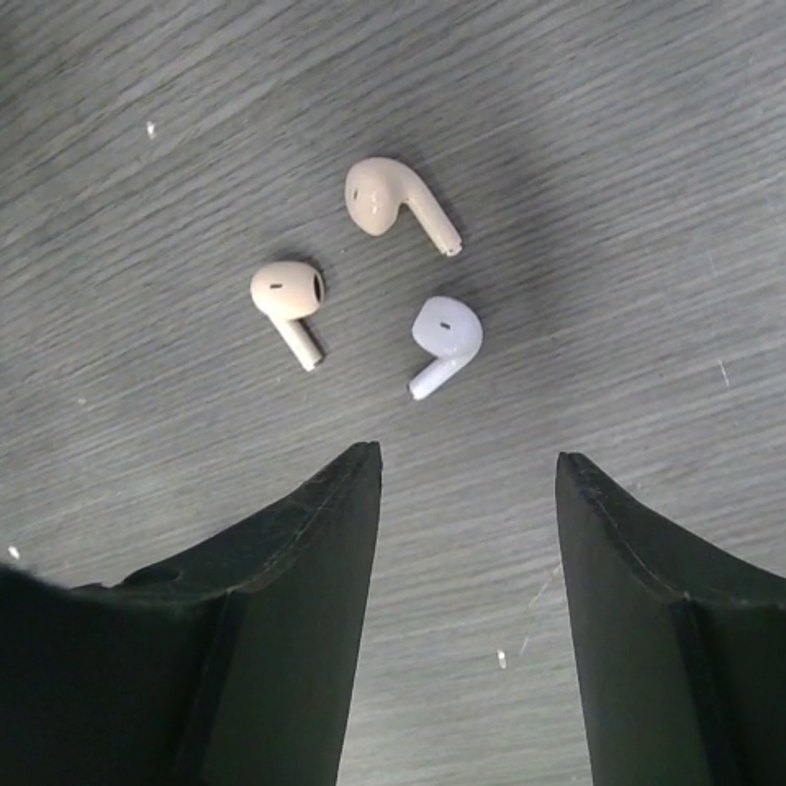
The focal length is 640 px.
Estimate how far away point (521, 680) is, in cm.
22.5
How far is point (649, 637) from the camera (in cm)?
6.9
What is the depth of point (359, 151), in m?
0.157
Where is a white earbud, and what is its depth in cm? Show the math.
Pixel: (382, 184)
Endpoints: (345, 187), (446, 215)
Apparent span = √((446 − 345)² + (215 − 187)²) = 105 px
True span ≈ 2.5 cm
Depth = focal length × true span ÷ apparent span = 640 × 2.5 ÷ 105 = 15.2 cm
